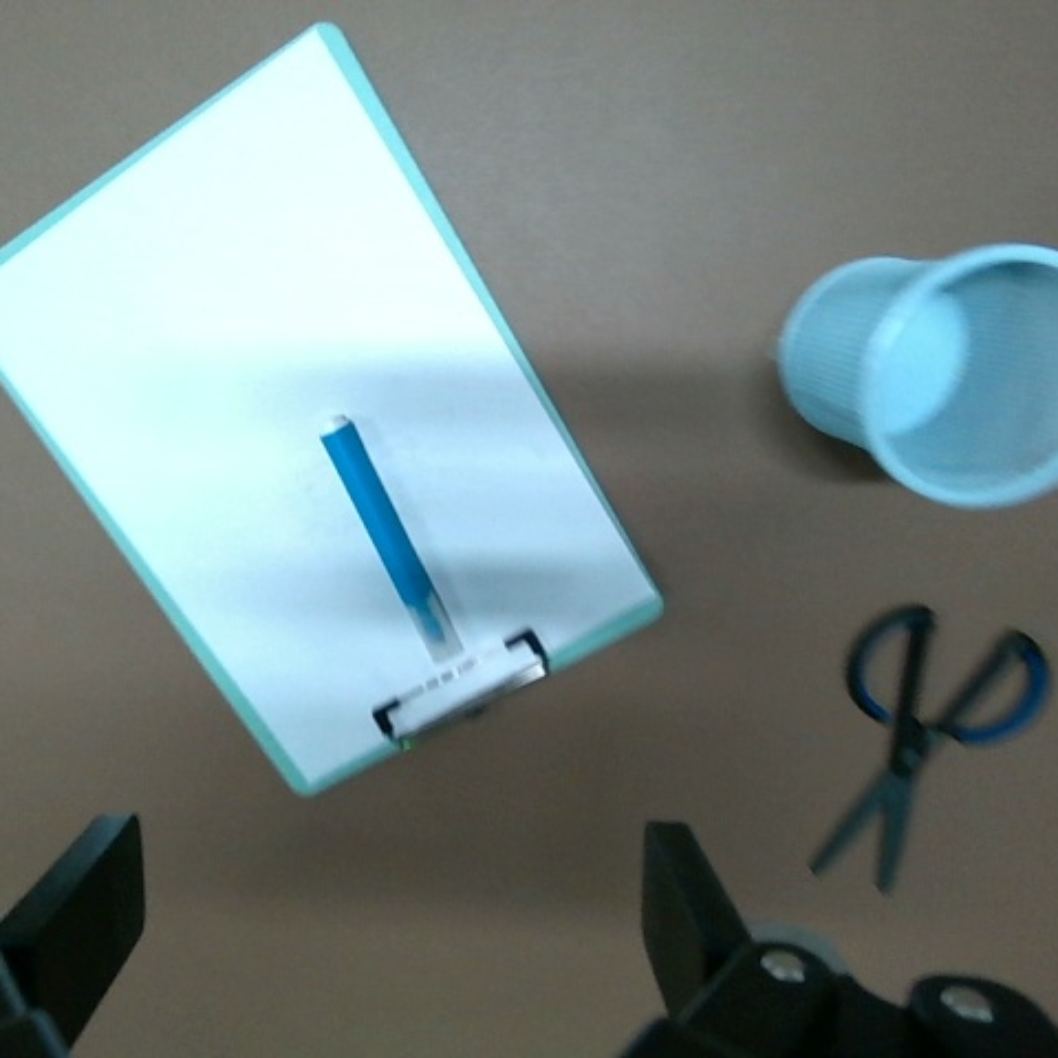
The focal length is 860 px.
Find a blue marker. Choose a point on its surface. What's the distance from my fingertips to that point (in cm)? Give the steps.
Where the fingertips would meet: pixel (401, 843), depth ≈ 16.4 cm
Blue marker: pixel (342, 439), depth ≈ 39.4 cm
Forward = object depth - fingertip depth = 39.4 - 16.4 = 23.0 cm
Right of the fingertips ≈ -4.2 cm
Down from the fingertips ≈ -10.3 cm
Distance = sqrt(forward^2 + right^2 + down^2) = sqrt(23.0^2 + (-4.2)^2 + (-10.3)^2) = 25.5 cm
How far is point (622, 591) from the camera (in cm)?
42.2
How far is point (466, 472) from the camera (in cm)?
41.0
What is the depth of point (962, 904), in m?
0.464
